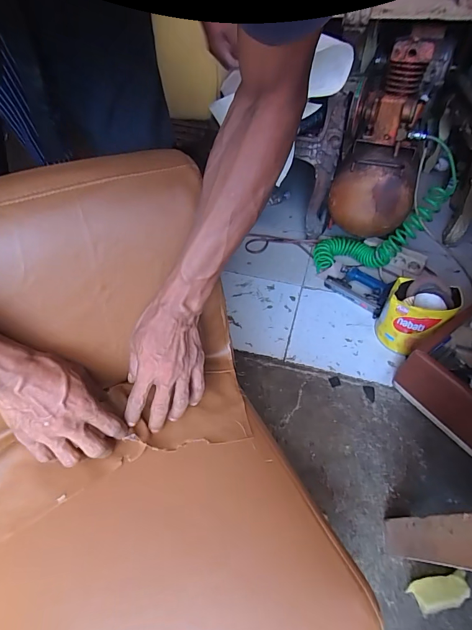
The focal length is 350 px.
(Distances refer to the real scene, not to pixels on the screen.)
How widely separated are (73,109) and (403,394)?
839mm

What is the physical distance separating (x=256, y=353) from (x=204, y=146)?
0.607 m

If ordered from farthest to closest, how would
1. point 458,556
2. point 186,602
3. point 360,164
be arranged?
1. point 360,164
2. point 458,556
3. point 186,602

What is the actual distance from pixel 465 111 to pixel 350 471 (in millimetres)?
1184

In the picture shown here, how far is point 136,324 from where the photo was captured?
0.446 meters

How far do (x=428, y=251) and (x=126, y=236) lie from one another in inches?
46.19

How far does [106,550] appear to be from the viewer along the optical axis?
37.1cm

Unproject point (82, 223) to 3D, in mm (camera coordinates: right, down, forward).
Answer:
(-164, -98, 376)

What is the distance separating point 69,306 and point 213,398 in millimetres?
225

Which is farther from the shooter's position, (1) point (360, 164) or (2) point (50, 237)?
(1) point (360, 164)

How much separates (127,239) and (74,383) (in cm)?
17.1

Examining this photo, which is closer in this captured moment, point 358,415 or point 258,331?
point 358,415

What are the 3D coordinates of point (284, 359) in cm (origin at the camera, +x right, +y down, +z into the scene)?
(12.1, 11.2, 88.6)

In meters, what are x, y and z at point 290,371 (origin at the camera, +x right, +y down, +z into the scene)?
(0.135, 0.141, 0.872)

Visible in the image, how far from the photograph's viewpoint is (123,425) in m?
0.431

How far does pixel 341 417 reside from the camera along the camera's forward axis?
79.5 cm

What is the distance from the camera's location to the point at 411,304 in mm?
829

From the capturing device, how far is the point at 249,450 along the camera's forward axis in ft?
1.479

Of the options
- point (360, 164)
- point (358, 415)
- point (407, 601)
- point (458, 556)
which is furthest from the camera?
point (360, 164)

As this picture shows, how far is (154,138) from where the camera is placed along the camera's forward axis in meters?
0.489

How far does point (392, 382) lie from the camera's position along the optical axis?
0.832 metres

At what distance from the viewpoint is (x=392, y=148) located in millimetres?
957
